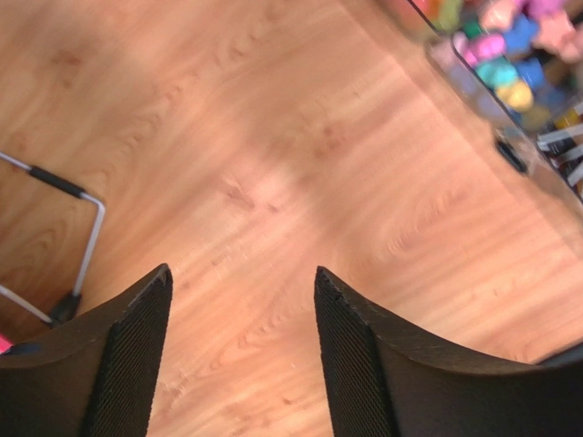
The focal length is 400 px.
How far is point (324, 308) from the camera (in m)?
0.128
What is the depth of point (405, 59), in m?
0.288
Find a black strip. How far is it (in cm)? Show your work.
Pixel: (37, 172)
Endpoints: (30, 169), (82, 194)
Size in the image = √((82 - 30)² + (194 - 169)²) = 58 px
True size ≈ 5.2 cm
Distance = focal length × true size / size in the image = 400 × 5.2 / 58 = 35.9 cm
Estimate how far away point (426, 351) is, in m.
0.073
